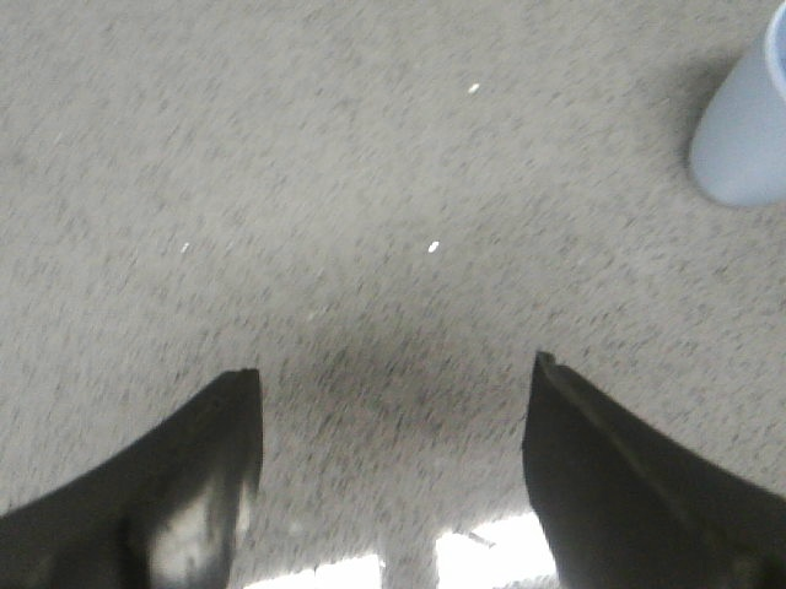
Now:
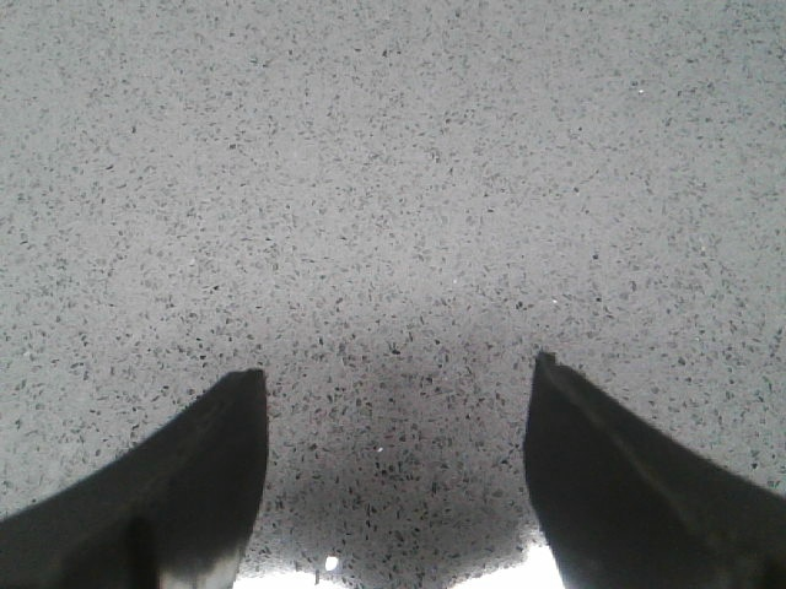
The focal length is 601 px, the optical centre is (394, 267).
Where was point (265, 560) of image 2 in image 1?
out of view
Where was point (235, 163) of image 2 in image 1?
hidden
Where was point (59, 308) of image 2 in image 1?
out of view
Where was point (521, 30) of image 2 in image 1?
[445, 270]
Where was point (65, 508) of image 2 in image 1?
on the gripper
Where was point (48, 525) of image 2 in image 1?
on the gripper
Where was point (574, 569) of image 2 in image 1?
on the gripper
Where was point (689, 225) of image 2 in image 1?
hidden
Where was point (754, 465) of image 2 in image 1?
out of view
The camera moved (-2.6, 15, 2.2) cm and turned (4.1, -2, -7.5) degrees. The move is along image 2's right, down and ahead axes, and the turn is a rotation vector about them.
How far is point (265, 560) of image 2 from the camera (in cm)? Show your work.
Same point in image 1: out of view, so can't triangulate
Estimated depth ≈ 22.6 cm
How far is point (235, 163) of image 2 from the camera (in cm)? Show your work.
Same point in image 1: hidden, so can't triangulate
Estimated depth ≈ 28.3 cm
